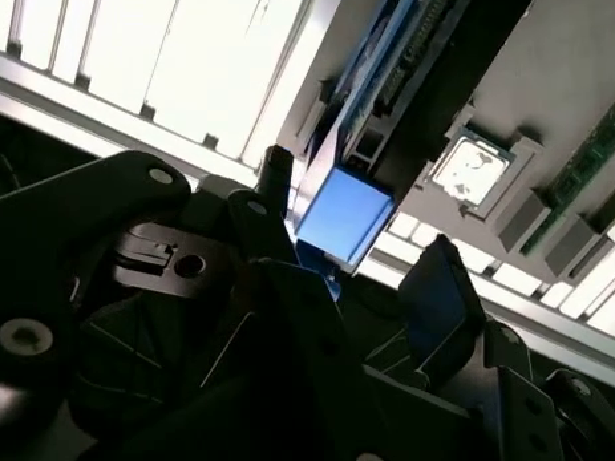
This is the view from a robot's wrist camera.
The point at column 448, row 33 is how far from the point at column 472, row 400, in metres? 0.092
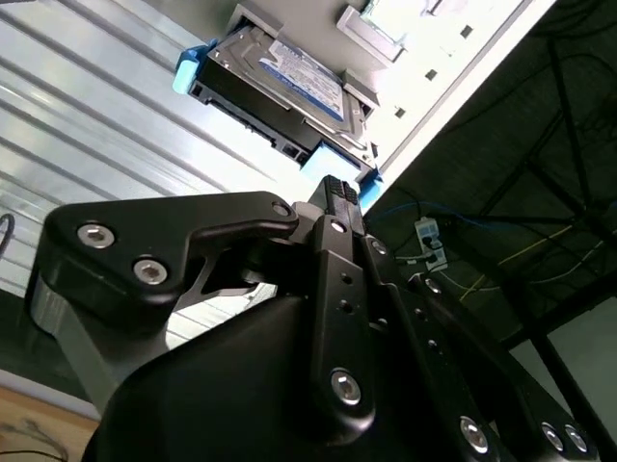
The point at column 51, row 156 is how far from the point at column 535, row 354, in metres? 1.783
